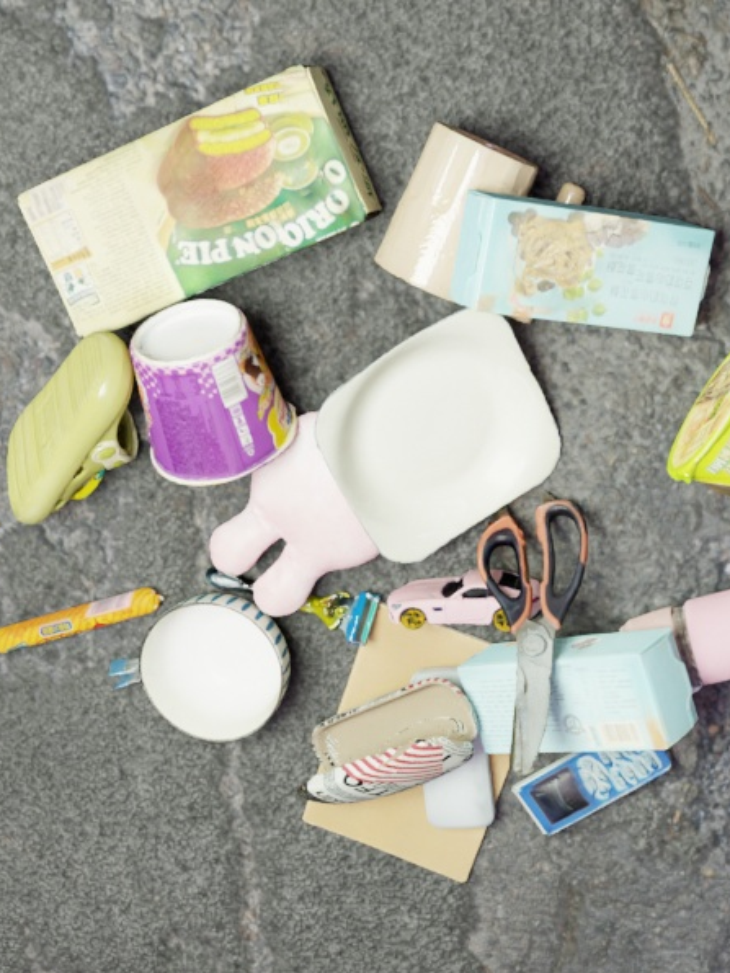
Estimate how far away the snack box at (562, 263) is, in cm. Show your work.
Opposite edges: (457, 244), (708, 283)
Actual size across the view ≈ 17.2 cm
Size in the image = √((708 - 457)² + (283 - 244)²) = 254 px
Focal length ≈ 1500 px
Depth = focal length × actual size / size in the image = 1500 × 17.2 / 254 = 101.6 cm
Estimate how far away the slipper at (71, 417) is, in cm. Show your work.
Opposite edges: (132, 367), (13, 514)
Actual size across the view ≈ 14.2 cm
Size in the image = √((132 - 13)² + (514 - 367)²) = 189 px
Depth = focal length × actual size / size in the image = 1500 × 14.2 / 189 = 112.7 cm
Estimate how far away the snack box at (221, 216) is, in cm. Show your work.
Opposite edges: (47, 269), (351, 132)
Actual size across the view ≈ 24.1 cm
Size in the image = √((351 - 47)² + (269 - 132)²) = 333 px
Depth = focal length × actual size / size in the image = 1500 × 24.1 / 333 = 108.6 cm
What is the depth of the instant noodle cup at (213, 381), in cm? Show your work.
Opposite edges: (161, 310), (244, 477)
Actual size across the view ≈ 13.5 cm
Size in the image = √((244 - 161)² + (477 - 310)²) = 186 px
Depth = focal length × actual size / size in the image = 1500 × 13.5 / 186 = 108.9 cm
